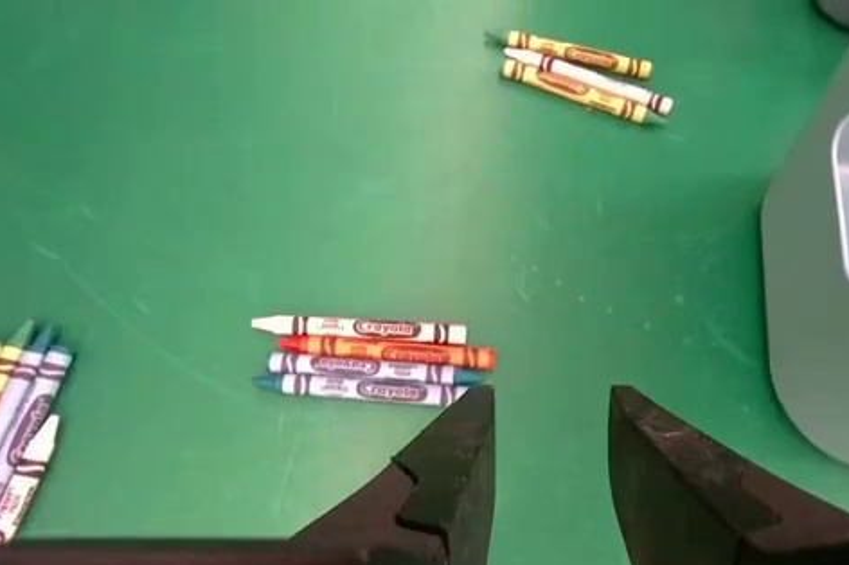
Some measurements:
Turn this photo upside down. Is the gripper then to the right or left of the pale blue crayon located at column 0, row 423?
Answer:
left
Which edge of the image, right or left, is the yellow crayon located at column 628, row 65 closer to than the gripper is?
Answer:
right
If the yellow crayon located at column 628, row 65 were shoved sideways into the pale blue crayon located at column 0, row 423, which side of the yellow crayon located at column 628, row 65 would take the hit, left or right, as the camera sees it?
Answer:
left
